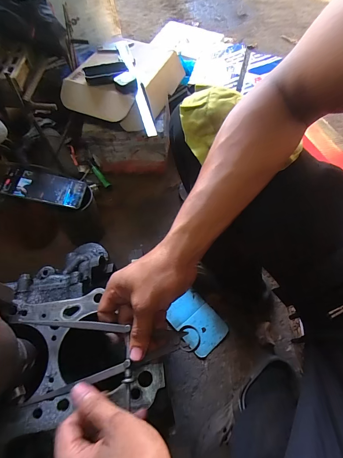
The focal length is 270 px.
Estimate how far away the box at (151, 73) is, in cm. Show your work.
Opposite edges: (69, 74), (163, 110)
Actual size ≈ 27.1 cm
Size in pixels = sqrt((163 - 69)^2 + (110 - 74)^2) = 101 px
Distance = focal length * actual size / size in pixels = 270 * 27.1 / 101 = 72.4 cm
